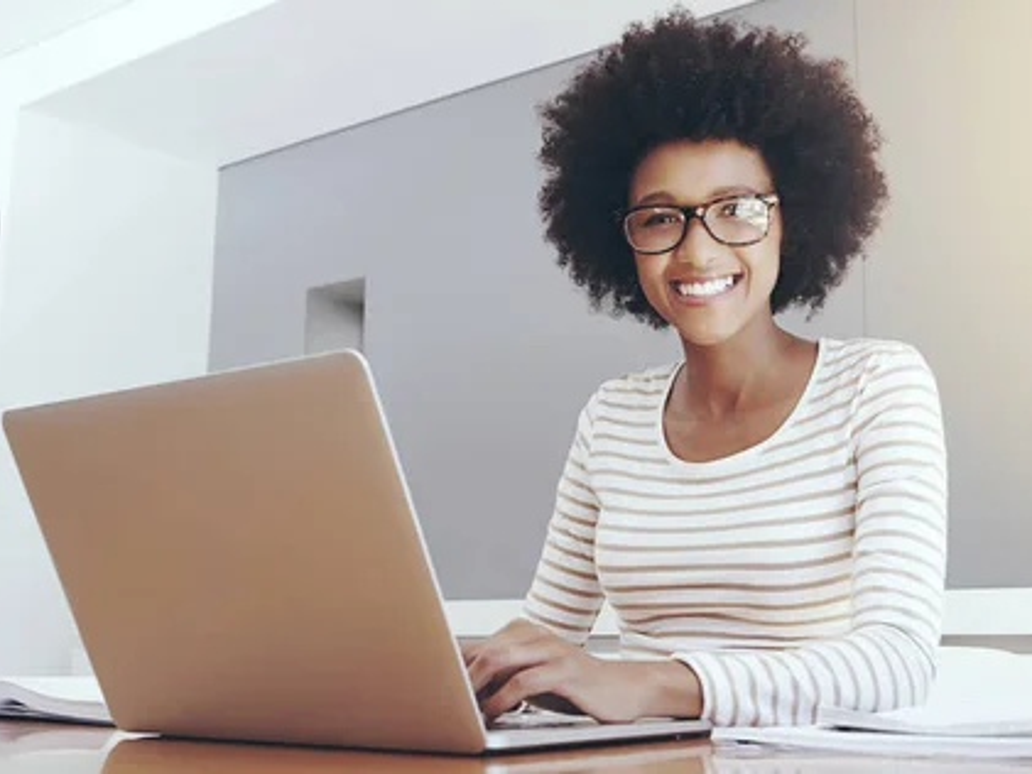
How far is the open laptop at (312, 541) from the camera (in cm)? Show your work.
Endpoints: (3, 417), (705, 730)
Actual span ~ 41.0 cm
Span in the image = sqrt((705 - 3)**2 + (730 - 417)**2) = 769 px
Focal length ~ 1370 px
Depth = focal length * actual span / span in the image = 1370 * 41.0 / 769 = 73.0 cm
